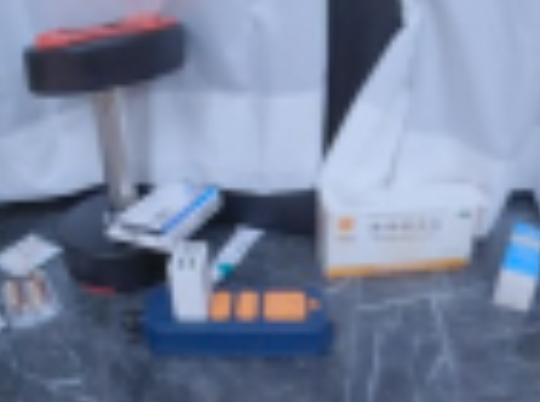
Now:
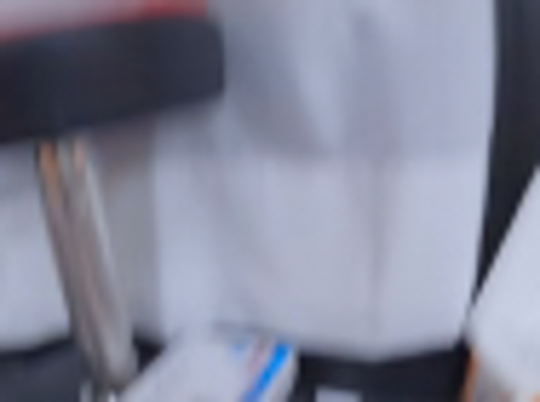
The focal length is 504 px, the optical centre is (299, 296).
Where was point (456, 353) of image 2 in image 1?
[308, 198]
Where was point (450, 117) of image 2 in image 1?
[298, 71]
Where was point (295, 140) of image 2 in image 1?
[222, 83]
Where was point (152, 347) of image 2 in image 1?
[146, 188]
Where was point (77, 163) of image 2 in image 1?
[112, 93]
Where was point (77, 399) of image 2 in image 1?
[100, 218]
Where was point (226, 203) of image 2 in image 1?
[189, 113]
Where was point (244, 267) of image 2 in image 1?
[197, 148]
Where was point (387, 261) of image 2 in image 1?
[267, 144]
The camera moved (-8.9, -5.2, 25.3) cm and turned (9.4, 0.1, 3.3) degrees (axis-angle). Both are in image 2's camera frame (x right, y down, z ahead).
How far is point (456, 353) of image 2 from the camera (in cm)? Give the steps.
Match in image 1: (308, 198)
Lens distortion: too large to triangulate
Depth by eye ≈ 31.5 cm
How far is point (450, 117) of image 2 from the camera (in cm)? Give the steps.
Match in image 1: (298, 71)
Lens distortion: too large to triangulate
Depth by eye ≈ 23.8 cm
